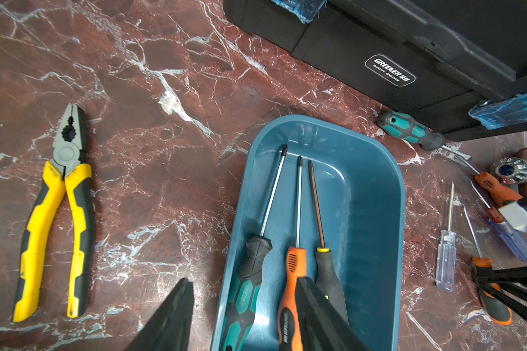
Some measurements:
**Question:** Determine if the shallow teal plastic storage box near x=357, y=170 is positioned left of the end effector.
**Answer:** No.

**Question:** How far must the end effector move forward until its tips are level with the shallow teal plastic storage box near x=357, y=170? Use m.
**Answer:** 0.151 meters forward.

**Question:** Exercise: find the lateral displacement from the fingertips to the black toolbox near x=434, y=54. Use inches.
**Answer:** Roughly 6.9 inches right.

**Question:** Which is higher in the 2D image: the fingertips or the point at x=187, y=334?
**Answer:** The fingertips are higher in the 2D image.

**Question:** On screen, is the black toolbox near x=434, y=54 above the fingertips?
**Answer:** Yes.

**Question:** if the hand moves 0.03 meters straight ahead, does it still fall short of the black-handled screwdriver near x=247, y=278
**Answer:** Yes.

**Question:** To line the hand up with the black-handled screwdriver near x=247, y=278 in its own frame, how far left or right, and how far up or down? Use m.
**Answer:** Shift 0.004 meters right and 0.084 meters down.

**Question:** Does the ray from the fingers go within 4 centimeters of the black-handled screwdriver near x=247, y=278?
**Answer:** No.

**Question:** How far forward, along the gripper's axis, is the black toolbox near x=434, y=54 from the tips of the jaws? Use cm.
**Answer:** Roughly 14.7 centimeters ahead of the tips.

